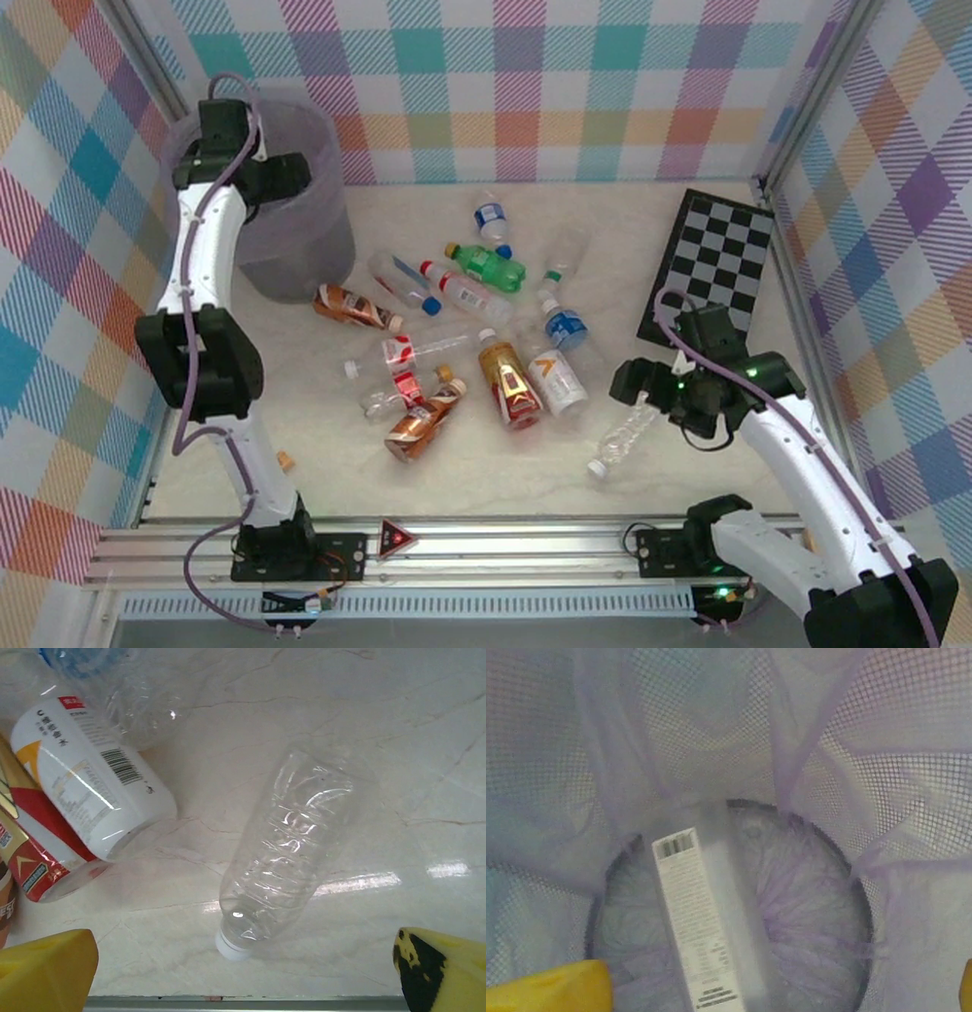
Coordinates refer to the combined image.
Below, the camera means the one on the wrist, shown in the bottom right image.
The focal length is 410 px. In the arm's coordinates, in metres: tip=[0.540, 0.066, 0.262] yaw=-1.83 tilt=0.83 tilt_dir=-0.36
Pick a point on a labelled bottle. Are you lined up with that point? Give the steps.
Labelled bottle: at (712, 940)
Spot straight below the gripper: (755, 983)
Offset right in the image ≈ -0.028 m
Offset up in the image ≈ 0.026 m
Image right, in the arm's axes = (cos(yaw), sin(yaw)) = (cos(-1.83), sin(-1.83)) = (-0.256, -0.967)
Image up, in the arm's axes = (-sin(yaw), cos(yaw)) = (0.967, -0.256)
Move = offset right * image right + offset up * image up = -0.028 * (-0.256, -0.967) + 0.026 * (0.967, -0.256) = (0.032, 0.020) m
Goal = tip + move = (0.540, 0.066) + (0.032, 0.020) = (0.572, 0.086) m
Length of the move = sqrt(0.032^2 + 0.020^2) = 0.038 m
Lined up (within 0.02 m)? 0.038 >= 0.02, so no
